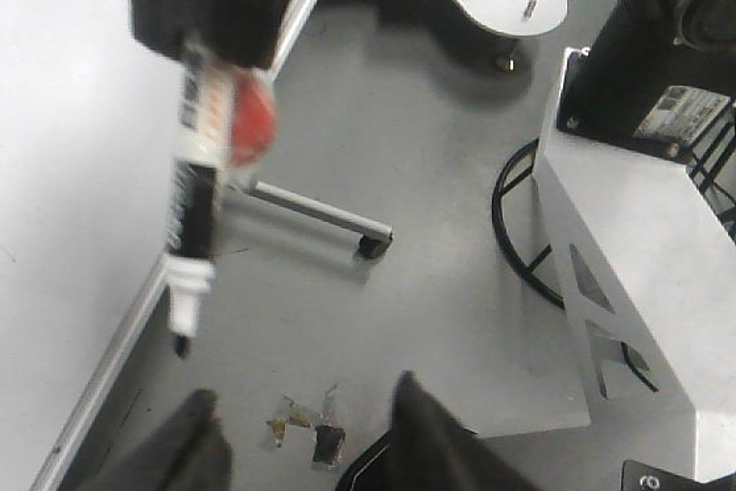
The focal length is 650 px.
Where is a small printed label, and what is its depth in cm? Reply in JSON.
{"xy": [685, 111], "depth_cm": 42.2}
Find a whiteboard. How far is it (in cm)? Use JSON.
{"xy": [33, 111], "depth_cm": 38.8}
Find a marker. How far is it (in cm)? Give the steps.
Position in the image: (203, 131)
Edges: (182, 357), (211, 53)
Apparent span = √((211 - 182)² + (357 - 53)²) = 305 px
Real span ≈ 9.7 cm
Depth = focal length · real span / apparent span = 650 · 9.7 / 305 = 20.7 cm
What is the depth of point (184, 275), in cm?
20.3
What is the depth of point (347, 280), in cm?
124.4
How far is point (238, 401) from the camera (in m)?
1.112
